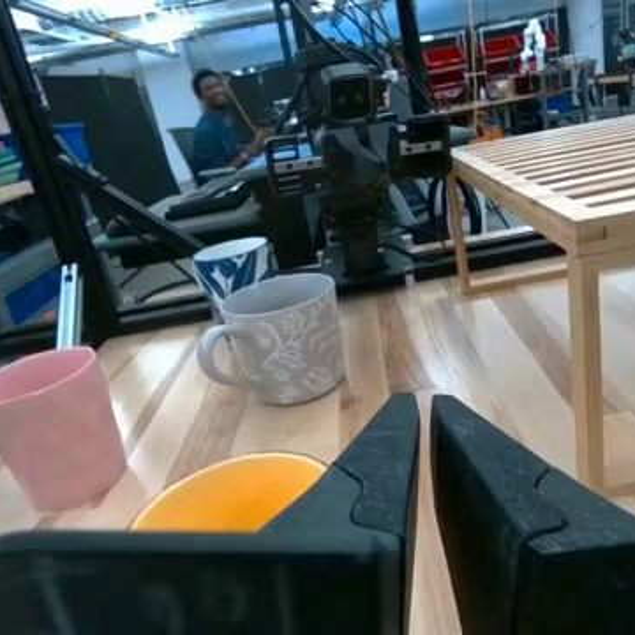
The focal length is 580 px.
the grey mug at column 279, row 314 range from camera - 46.6 cm
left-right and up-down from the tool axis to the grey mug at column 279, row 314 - 8.3 cm to the left, 10.4 cm down
